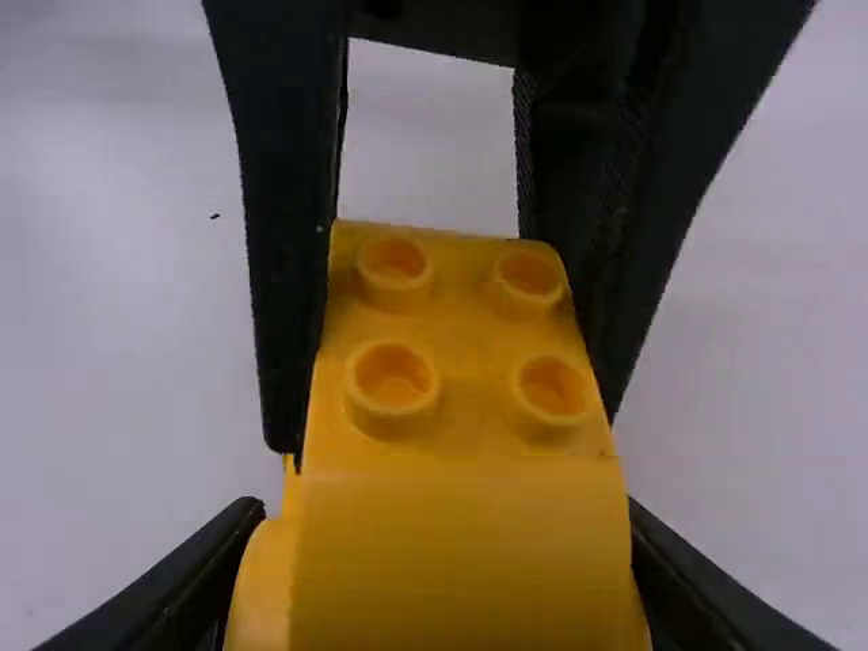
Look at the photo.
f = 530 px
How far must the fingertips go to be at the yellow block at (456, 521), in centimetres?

4.1

